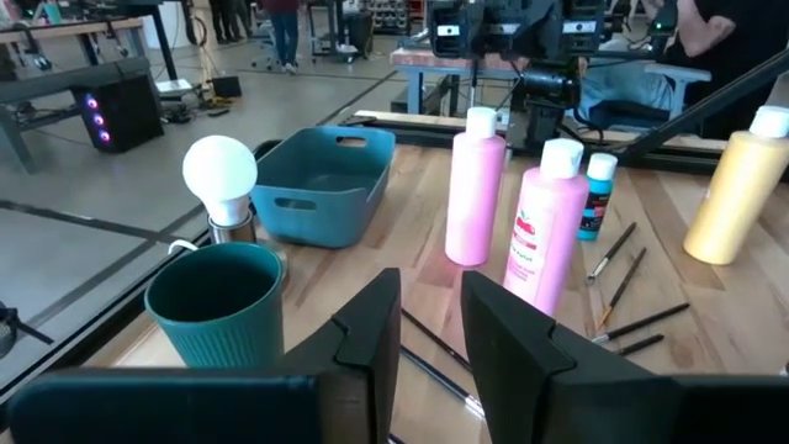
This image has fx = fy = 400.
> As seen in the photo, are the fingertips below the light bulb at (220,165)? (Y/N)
Y.
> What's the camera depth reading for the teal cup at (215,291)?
It's roughly 289 millimeters from the lens.
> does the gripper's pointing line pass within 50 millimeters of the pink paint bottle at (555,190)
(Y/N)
N
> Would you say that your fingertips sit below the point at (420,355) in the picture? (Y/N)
N.
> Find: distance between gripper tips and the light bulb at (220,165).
I estimate 270 millimeters.
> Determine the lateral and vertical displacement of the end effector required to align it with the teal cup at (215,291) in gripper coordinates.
You'd move 143 millimeters left and 89 millimeters down.
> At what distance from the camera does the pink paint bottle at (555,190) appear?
Somewhere near 289 millimeters.
